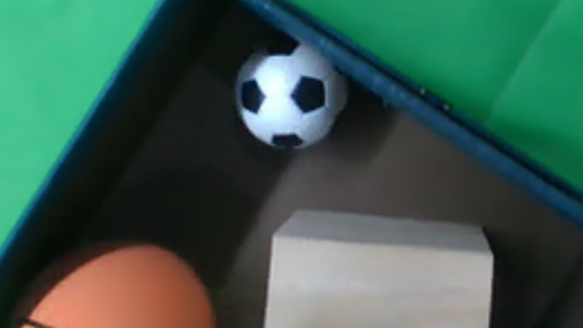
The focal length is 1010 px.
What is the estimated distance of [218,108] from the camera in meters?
0.338

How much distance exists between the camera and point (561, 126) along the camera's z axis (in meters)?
0.328

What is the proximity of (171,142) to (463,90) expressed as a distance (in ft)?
0.323

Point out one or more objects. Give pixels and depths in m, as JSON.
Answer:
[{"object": "orange ball", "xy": [113, 326], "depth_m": 0.290}, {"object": "tan wooden cube", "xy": [380, 304], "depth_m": 0.272}, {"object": "tiny soccer ball", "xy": [290, 99], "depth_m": 0.300}]

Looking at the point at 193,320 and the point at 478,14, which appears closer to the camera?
the point at 193,320

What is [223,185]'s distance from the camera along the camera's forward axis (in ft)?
1.116

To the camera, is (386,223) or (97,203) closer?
(386,223)

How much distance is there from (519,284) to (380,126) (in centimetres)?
6.8

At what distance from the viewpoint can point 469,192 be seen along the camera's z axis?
1.082ft

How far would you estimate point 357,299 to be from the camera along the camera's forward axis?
0.895 ft

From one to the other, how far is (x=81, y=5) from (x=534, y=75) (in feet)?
0.505

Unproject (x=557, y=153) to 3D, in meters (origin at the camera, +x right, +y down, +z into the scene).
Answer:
(0.088, -0.003, 0.329)

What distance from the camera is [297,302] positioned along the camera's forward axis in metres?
0.275

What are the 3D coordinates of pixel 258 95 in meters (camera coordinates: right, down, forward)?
(-0.010, -0.020, 0.303)

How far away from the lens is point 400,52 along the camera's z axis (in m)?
0.333

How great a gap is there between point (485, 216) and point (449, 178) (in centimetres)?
1.7

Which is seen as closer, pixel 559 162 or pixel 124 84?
pixel 124 84

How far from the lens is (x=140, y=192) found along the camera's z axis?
0.344m
